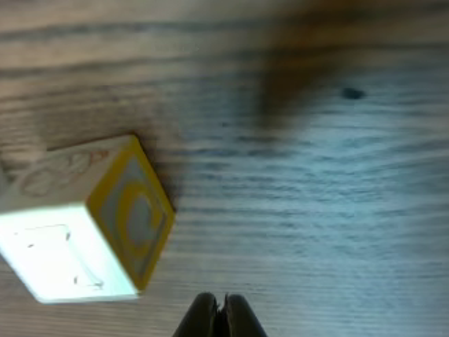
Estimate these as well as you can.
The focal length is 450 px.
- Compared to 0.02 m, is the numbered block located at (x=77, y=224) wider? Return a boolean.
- true
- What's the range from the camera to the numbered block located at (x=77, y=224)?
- Looks like 96 mm.
